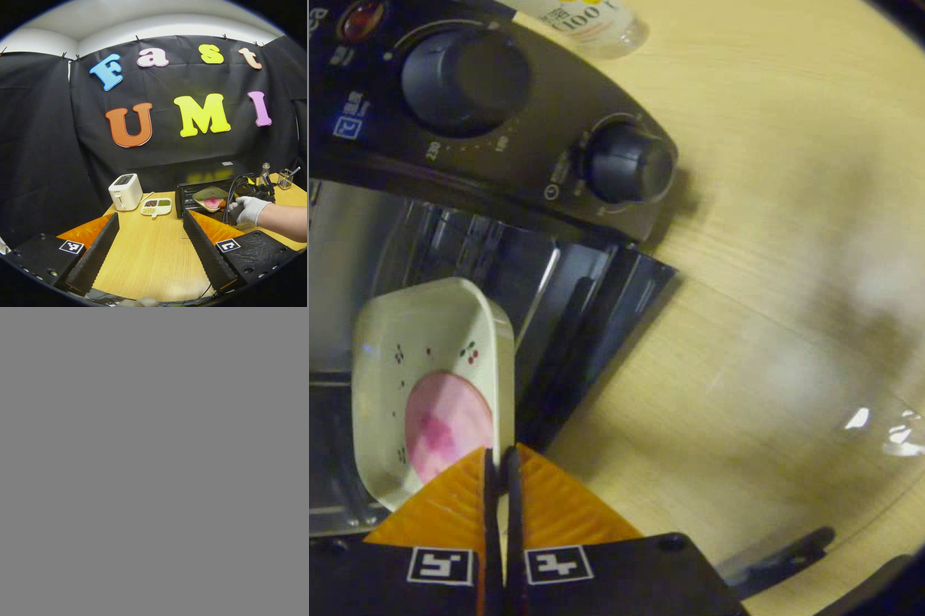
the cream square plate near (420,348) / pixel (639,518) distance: 0.186m
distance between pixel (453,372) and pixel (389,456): 0.103m
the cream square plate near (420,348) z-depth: 0.173m
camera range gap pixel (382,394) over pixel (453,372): 0.031m
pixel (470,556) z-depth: 0.057m
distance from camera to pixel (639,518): 0.196m
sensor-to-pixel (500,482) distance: 0.113m
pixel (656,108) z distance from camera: 0.201m
